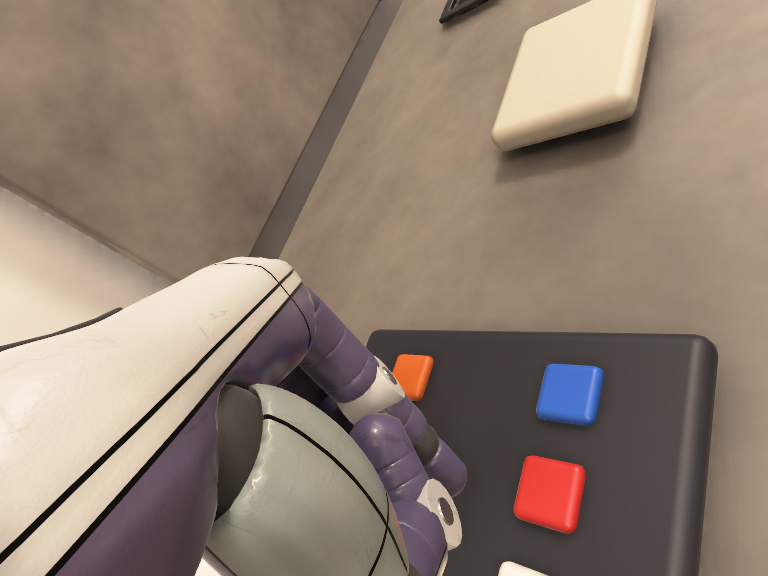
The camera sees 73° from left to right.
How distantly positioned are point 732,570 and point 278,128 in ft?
2.120

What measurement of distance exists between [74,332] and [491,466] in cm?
21.0

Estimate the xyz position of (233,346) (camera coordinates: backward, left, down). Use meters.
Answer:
(-0.089, 0.026, 0.010)

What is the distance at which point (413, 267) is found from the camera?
0.408 m

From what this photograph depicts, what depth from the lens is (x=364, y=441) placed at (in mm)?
130

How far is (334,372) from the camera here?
0.139 metres

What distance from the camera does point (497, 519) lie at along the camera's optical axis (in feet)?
0.757

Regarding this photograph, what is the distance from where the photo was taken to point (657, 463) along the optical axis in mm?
201

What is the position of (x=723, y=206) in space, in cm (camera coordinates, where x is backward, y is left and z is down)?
(-26.6, -17.5, -4.2)

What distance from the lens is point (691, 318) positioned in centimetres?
24.8

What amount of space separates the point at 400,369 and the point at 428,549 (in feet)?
0.660

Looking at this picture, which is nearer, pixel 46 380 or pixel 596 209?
pixel 46 380

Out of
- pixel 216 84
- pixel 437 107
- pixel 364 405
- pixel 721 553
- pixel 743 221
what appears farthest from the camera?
pixel 216 84

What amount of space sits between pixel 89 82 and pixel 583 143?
48.4 centimetres

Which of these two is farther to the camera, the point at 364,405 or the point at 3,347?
the point at 364,405

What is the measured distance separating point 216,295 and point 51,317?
1.828 ft

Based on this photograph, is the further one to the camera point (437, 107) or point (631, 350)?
point (437, 107)

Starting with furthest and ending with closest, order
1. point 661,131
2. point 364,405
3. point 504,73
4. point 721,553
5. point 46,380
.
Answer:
point 504,73
point 661,131
point 721,553
point 364,405
point 46,380

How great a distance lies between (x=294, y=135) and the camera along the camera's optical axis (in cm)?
70.3

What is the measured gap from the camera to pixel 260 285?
0.110 meters

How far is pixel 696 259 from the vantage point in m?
0.261

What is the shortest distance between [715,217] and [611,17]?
17.3 centimetres

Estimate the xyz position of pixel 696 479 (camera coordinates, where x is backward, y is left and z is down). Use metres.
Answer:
(-0.193, -0.117, 0.072)
